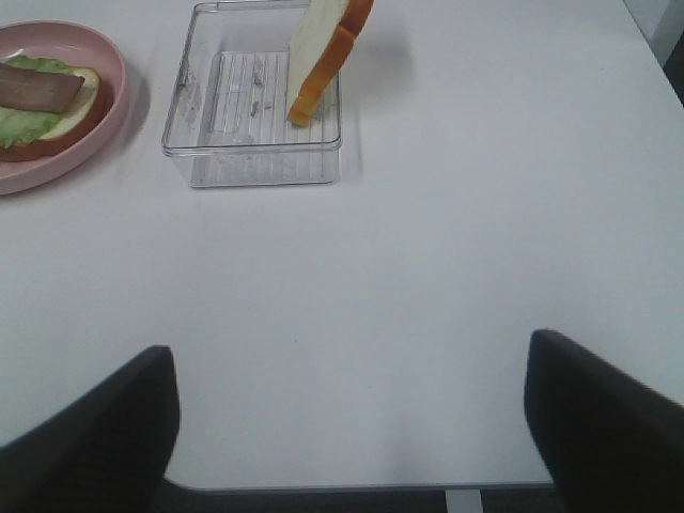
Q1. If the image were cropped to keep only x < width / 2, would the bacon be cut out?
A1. No

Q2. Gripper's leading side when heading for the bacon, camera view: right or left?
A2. Left

